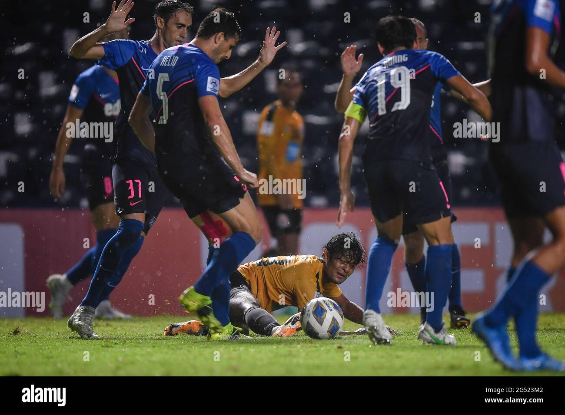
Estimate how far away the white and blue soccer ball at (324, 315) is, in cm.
840.6
